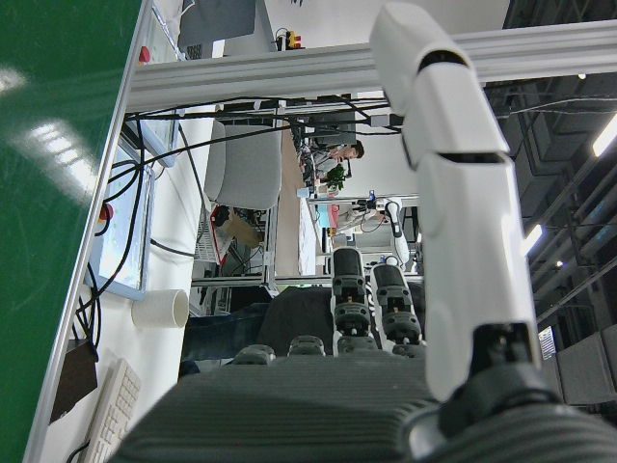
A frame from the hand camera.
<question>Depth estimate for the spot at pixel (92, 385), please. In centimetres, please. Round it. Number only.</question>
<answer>70</answer>
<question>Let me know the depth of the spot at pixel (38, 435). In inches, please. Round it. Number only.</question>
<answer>11</answer>
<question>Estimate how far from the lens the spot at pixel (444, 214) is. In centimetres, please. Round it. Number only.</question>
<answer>13</answer>
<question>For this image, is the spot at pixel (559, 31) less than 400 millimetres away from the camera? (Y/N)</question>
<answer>N.</answer>
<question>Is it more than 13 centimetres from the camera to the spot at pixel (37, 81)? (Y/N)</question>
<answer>Y.</answer>
